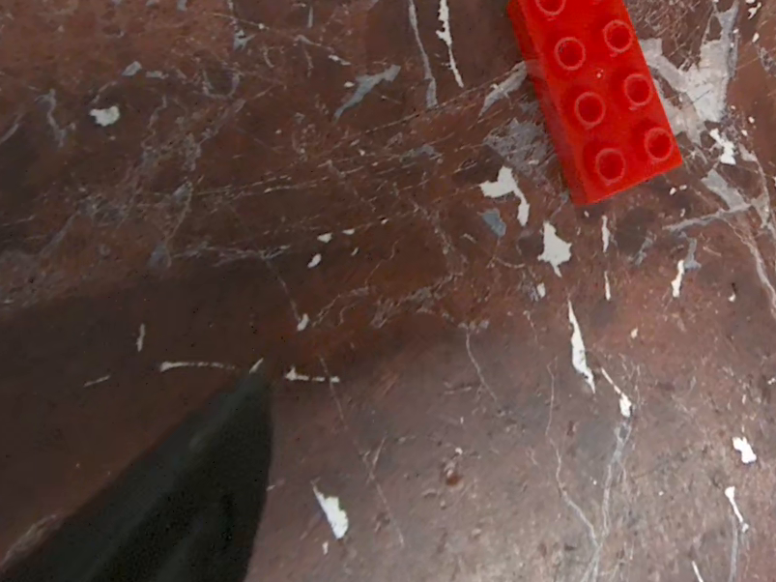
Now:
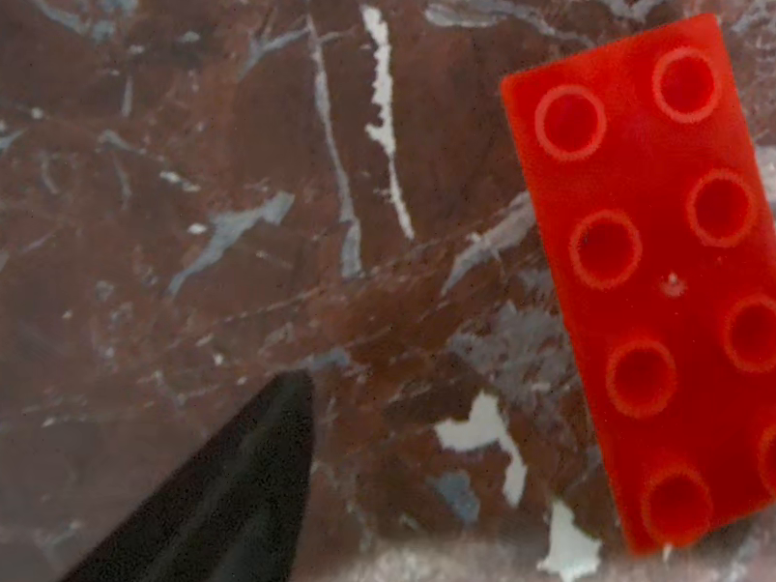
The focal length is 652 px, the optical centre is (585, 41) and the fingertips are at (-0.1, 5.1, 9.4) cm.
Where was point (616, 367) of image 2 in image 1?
[579, 104]
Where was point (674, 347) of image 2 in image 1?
[603, 95]
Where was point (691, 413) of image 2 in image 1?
[613, 124]
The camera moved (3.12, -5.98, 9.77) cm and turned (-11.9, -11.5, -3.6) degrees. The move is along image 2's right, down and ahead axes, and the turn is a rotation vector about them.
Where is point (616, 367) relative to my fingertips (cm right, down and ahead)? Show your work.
Match in image 1: (579, 104)
Lens distortion: small
Corrected for the turn = (579, 104) rotated by (11.9, 11.5, 3.6) degrees = (712, -29)
Parallax in y = -29 − 367 = -396 px
Pixels from centre = -29 − 41 = -70 px
Depth = (focal length × move down − pixels from centre × move ahead) / parallax = (652 × (-5.98) − (-70) × 9.77) / (-396) = (-3898.96 − (-683.9)) / (-396) = -3215.06 / (-396) = 8.1 cm
Right of the camera ≈ 0.4 cm
Down from the camera ≈ 3.8 cm
From the fingertips = (right, down, depth) − fingertips = (0.4, 3.8, 8.1) − (-0.1, 5.1, 9.4) = (0.5, -1.3, -1.3) cm
Between the fingers? maybe
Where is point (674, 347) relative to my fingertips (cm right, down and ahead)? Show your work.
Match in image 1: (603, 95)
Lens distortion: small
Corrected for the turn = (603, 95) rotated by (11.9, 11.5, 3.6) degrees = (738, -36)
Parallax in y = -36 − 347 = -383 px
Pixels from centre = -36 − 41 = -77 px
Depth = (focal length × move down − pixels from centre × move ahead) / parallax = (652 × (-5.98) − (-77) × 9.77) / (-383) = (-3898.96 − (-752.29)) / (-383) = -3146.67 / (-383) = 8.2 cm
Right of the camera ≈ 1.1 cm
Down from the camera ≈ 3.6 cm
From the fingertips = (right, down, depth) − fingertips = (1.1, 3.6, 8.2) − (-0.1, 5.1, 9.4) = (1.2, -1.5, -1.2) cm
Between the fingers? no
